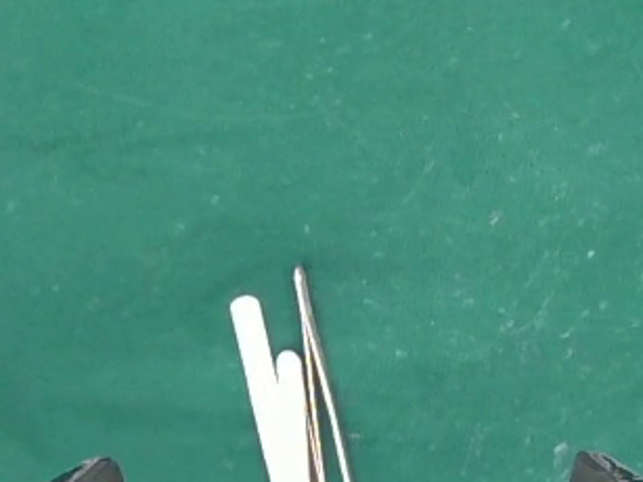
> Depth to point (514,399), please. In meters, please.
Roughly 0.28 meters.
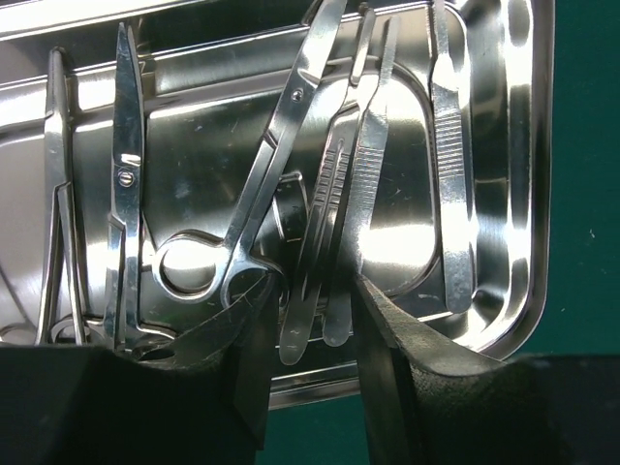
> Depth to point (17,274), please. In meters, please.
Roughly 0.14 meters.
